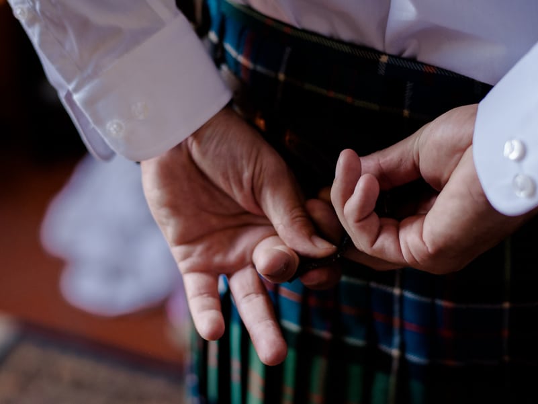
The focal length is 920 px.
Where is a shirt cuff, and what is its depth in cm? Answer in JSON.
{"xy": [520, 140], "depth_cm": 56.1}
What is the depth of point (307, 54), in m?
0.694
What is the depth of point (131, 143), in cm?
71.5
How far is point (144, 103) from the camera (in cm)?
70.7
